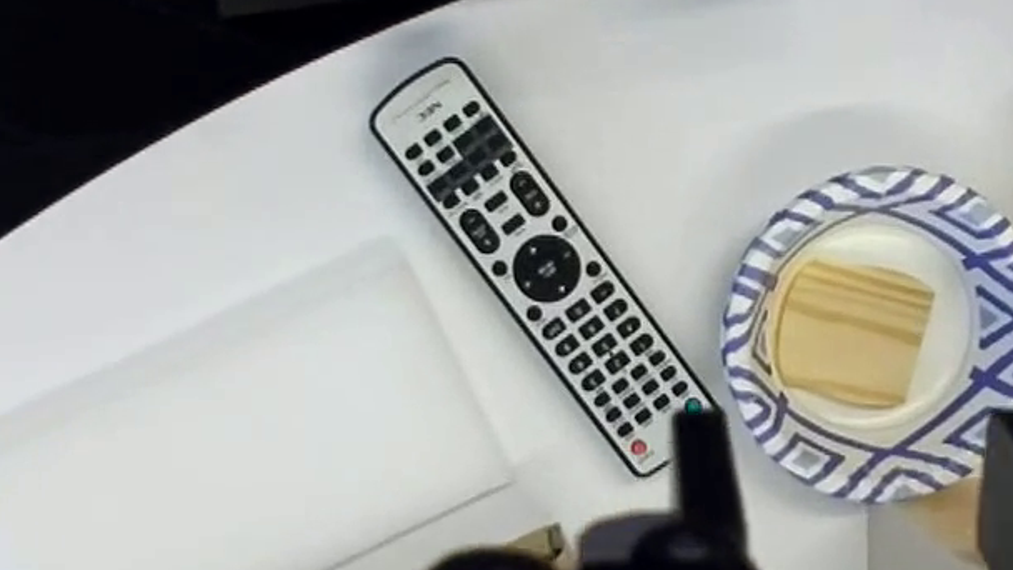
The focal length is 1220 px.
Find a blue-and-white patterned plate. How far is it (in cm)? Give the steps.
Pixel: (895, 217)
Edges: (776, 461), (988, 204)
Size in the image = sqrt((988 - 776)**2 + (461 - 204)**2) = 333 px
Actual size ~ 15.0 cm
Depth = focal length * actual size / size in the image = 1220 * 15.0 / 333 = 55.0 cm
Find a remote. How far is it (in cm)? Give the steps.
Pixel: (459, 150)
Edges: (500, 300), (588, 233)
Size in the image = sqrt((588 - 500)**2 + (300 - 233)**2) = 111 px
Actual size ~ 4.9 cm
Depth = focal length * actual size / size in the image = 1220 * 4.9 / 111 = 53.9 cm
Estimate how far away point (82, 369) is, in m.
0.543
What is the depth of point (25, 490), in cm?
54.6
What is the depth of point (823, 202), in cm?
53.8
